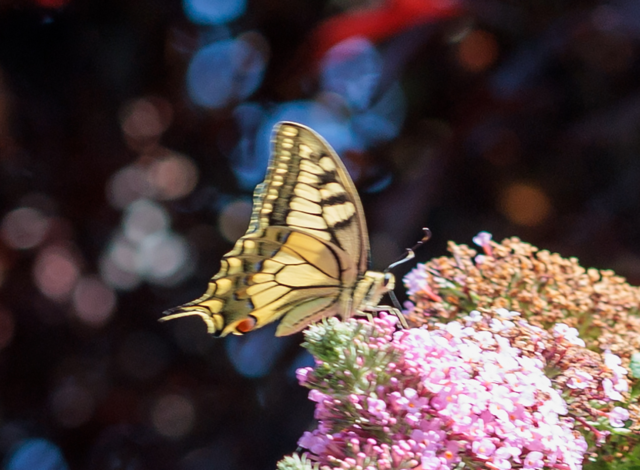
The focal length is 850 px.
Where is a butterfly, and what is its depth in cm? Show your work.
Location: (294, 247)
Edges: (242, 334), (336, 155)
Span in pixels = √((336 − 242)² + (334 − 155)²) = 202 px
Actual span ≈ 3.9 cm
Distance from the camera = focal length × actual span / span in pixels = 850 × 3.9 / 202 = 16.4 cm
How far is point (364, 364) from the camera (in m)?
0.123
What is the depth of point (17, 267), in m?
0.214
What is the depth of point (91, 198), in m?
0.218
